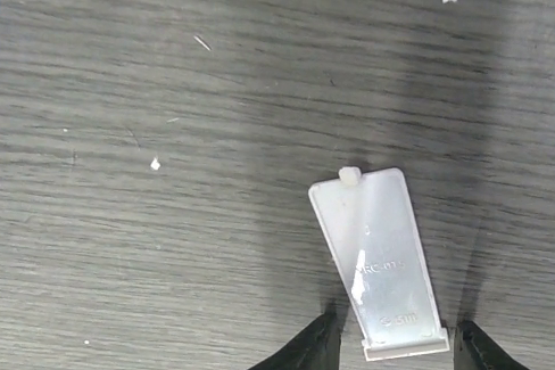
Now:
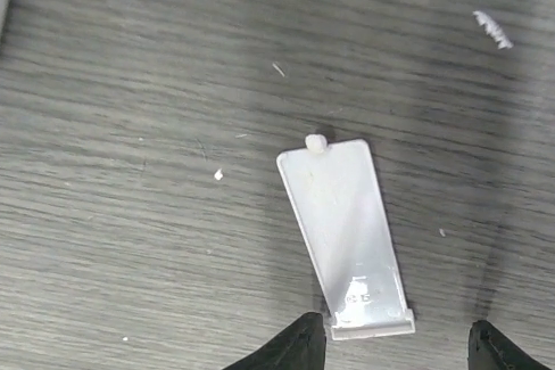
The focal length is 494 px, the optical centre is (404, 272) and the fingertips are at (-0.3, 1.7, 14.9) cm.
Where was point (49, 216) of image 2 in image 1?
out of view
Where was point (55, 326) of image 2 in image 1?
[11, 333]
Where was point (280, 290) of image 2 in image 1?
[238, 283]
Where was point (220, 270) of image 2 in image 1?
[173, 265]
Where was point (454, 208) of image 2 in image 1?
[414, 185]
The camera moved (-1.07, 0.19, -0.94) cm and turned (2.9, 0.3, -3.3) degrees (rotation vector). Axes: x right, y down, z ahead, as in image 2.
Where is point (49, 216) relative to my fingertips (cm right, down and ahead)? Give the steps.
Match in image 1: out of view, so can't triangulate
Estimated depth ≈ 14.0 cm
Right of the camera = (x − centre x) × depth ÷ focal length = (49 − 404) × 14.0 ÷ 494 = -10.1 cm
Down from the camera = (y − centre y) × depth ÷ focal length = (216 − 272) × 14.0 ÷ 494 = -1.6 cm
From the fingertips = (right, down, depth) − fingertips = (-10.1, -1.6, 14.0) − (-0.3, 1.7, 14.9) = (-9.8, -3.3, -0.9) cm
Would closing now pinch that exact spot? no
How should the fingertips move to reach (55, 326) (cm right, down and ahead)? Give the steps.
Match in image 1: (11, 333)
Lens distortion: small
Corrected for the turn = (11, 333) rotated by (-2.9, -0.3, 3.3) degrees = (1, 336)
Shift in x = 1 − 55 = -54 px
Pixels from centre = 1 − 404 = -403 px
Depth = (focal length × move right − pixels from centre × move ahead) ÷ shift = (494 × (-1.07) − (-403) × (-0.94)) ÷ (-54) = (-528.58 − 378.82) ÷ (-54) = -907.4 ÷ (-54) = 16.8 cm
Right of the camera ≈ -12.1 cm
Down from the camera ≈ 1.8 cm
From the fingertips = (right, down, depth) − fingertips = (-12.1, 1.8, 16.8) − (-0.3, 1.7, 14.9) = (-11.8, 0.1, 1.9) cm
Would closing now pinch that exact spot? no
